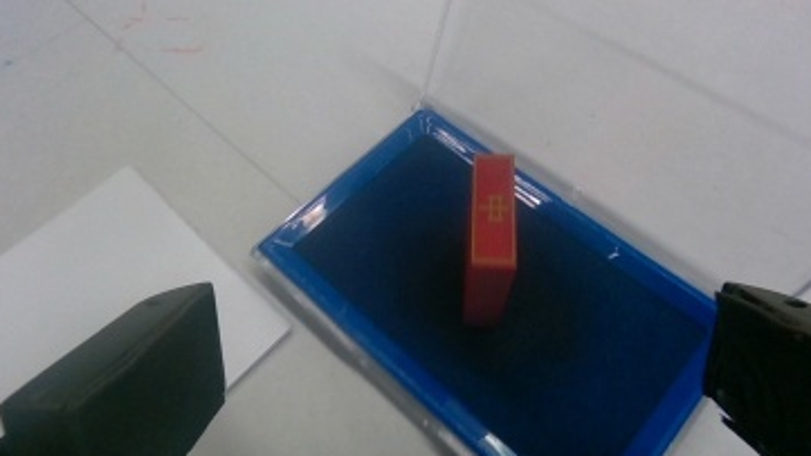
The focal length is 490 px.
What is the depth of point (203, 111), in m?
0.212
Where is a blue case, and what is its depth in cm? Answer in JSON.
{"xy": [556, 396], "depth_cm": 13.8}
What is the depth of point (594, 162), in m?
0.191
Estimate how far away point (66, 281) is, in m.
0.178
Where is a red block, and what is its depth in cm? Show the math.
Position in the image: (488, 270)
Edges: (467, 239), (514, 242)
Span in the image = √((514 - 467)² + (242 - 239)²) = 47 px
True span ≈ 1.1 cm
Distance = focal length × true span / span in the image = 490 × 1.1 / 47 = 11.5 cm
